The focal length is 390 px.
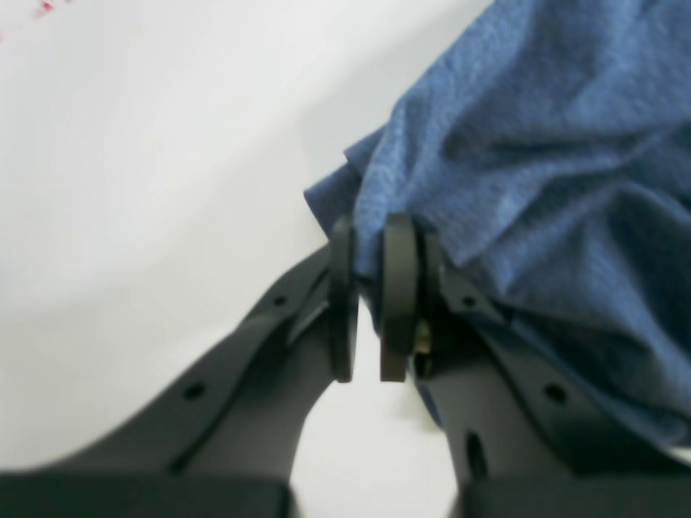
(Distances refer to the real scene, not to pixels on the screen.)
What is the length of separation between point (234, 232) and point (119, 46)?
0.095 m

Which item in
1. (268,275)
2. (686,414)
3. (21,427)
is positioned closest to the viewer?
(686,414)

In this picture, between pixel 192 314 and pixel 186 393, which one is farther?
pixel 192 314

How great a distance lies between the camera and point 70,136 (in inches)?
7.92

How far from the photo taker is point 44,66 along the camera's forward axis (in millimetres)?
195

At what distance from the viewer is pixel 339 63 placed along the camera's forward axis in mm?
157

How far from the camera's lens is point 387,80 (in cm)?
15.4

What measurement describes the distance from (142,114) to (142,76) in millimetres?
16

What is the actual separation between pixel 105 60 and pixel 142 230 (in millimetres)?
78

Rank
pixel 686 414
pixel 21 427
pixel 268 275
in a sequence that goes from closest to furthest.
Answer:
1. pixel 686 414
2. pixel 268 275
3. pixel 21 427

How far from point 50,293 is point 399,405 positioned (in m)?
0.200

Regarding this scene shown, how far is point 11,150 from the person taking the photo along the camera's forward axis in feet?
0.694

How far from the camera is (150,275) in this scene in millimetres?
209

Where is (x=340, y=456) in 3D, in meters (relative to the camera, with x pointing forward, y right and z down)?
(0.204, -0.002, 0.103)

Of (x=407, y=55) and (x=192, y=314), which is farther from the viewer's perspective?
(x=192, y=314)

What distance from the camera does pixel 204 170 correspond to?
0.186 m

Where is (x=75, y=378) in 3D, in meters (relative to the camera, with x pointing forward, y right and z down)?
(0.243, -0.158, 0.070)

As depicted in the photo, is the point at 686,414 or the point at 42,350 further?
the point at 42,350

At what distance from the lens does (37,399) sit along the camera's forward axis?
25.6 centimetres

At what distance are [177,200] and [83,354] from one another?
0.381ft

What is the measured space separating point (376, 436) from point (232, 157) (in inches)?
5.93

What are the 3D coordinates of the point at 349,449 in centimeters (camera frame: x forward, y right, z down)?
(20.1, 0.3, 9.8)

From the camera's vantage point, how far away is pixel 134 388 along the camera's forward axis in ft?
0.761
